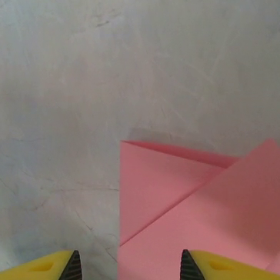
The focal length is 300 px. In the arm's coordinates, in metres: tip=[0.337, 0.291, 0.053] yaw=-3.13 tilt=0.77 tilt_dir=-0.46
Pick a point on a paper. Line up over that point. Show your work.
Paper: at (229, 220)
Going straight down, the gripper lands at: (197, 226)
Error right in the picture ≈ 0.013 m
Error up in the picture ≈ 0.005 m
Picture right, in the arm's axes = (cos(yaw), sin(yaw)) = (cos(-3.13), sin(-3.13)) = (-1.000, -0.012)
Picture up, in the arm's axes = (-sin(yaw), cos(yaw)) = (0.012, -1.000)
Move = error right * picture right + error up * picture up = 0.013 * (-1.000, -0.012) + 0.005 * (0.012, -1.000) = (-0.013, -0.005) m
New position = tip + move = (0.337, 0.291) + (-0.013, -0.005) = (0.324, 0.286) m
Length of the move = sqrt((-0.013)^2 + (-0.005)^2) = 0.014 m
Lined up already (within 0.02 m)? 0.014 < 0.02, so yes
